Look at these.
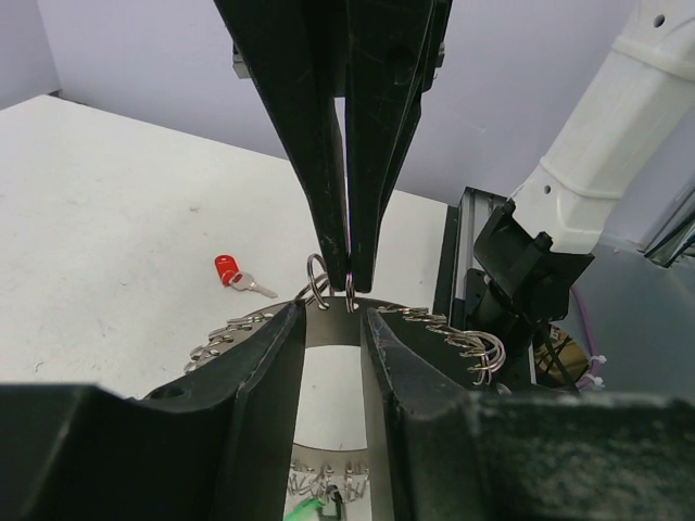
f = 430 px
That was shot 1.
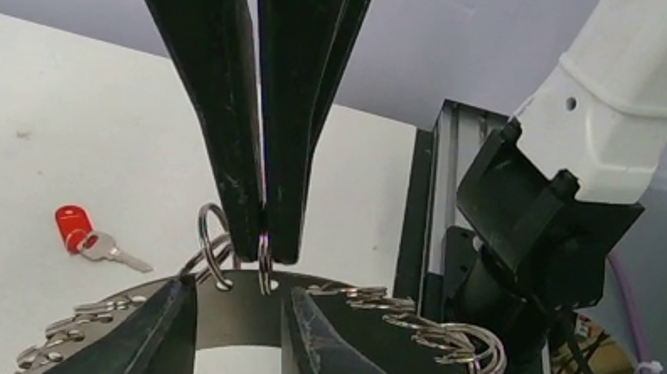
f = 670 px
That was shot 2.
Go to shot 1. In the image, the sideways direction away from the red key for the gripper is right.
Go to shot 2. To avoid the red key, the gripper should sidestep right.
